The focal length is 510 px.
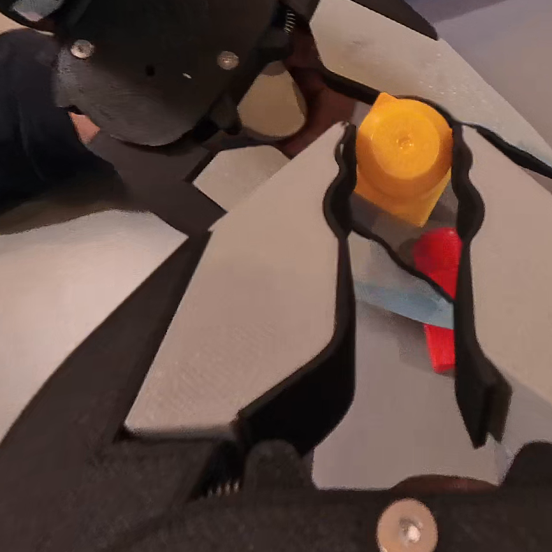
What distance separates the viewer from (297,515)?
0.057 m

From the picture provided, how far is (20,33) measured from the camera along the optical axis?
0.826 feet

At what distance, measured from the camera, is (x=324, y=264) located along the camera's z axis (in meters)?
0.089

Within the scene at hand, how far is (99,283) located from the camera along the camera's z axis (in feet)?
0.936

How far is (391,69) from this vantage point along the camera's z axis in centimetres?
15.2

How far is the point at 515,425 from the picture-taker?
68 mm

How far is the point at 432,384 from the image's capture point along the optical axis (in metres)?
0.229

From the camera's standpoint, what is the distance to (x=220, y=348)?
80mm

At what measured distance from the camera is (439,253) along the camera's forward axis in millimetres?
214
